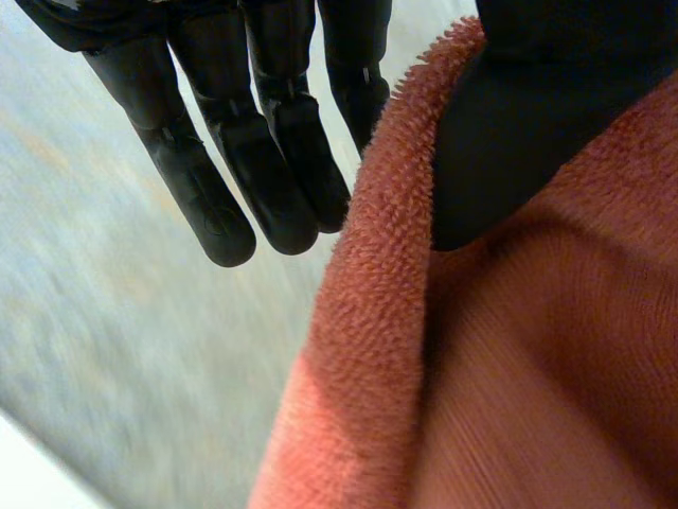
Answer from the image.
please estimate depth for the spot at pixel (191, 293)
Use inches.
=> Close to 17.6 in.
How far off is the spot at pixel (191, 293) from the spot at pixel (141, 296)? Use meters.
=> About 0.053 m.
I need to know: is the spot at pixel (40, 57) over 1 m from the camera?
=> No.
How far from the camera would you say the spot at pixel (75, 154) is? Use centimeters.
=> The depth is 46.0 cm.
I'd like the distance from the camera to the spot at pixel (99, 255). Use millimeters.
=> Looks like 446 mm.
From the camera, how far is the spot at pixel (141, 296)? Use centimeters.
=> Its depth is about 44.3 cm.
